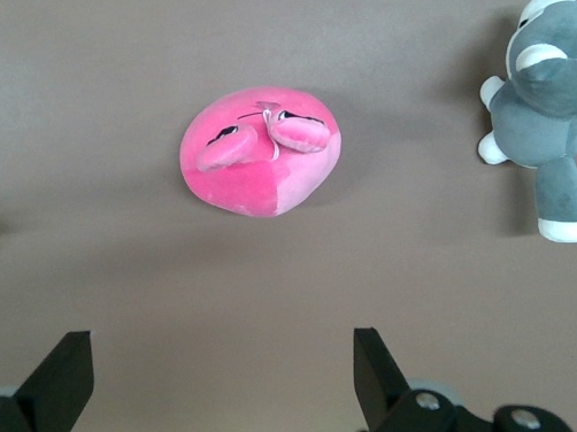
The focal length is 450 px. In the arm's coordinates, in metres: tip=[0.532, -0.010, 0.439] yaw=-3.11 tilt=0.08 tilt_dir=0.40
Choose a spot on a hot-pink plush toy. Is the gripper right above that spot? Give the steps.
Hot-pink plush toy: pixel (261, 147)
Where the gripper would land: (260, 189)
Error right in the picture ≈ 0.002 m
Error up in the picture ≈ 0.046 m
Picture right, in the arm's axes = (cos(yaw), sin(yaw)) = (cos(-3.11), sin(-3.11)) = (-1.000, -0.032)
Picture up, in the arm's axes = (-sin(yaw), cos(yaw)) = (0.032, -1.000)
Move = error right * picture right + error up * picture up = 0.002 * (-1.000, -0.032) + 0.046 * (0.032, -1.000) = (-0.001, -0.046) m
Goal = tip + move = (0.532, -0.010) + (-0.001, -0.046) = (0.531, -0.056) m
Length of the move = sqrt((-0.001)^2 + (-0.046)^2) = 0.046 m
Lined up (within 0.02 m)? 0.046 >= 0.02, so no
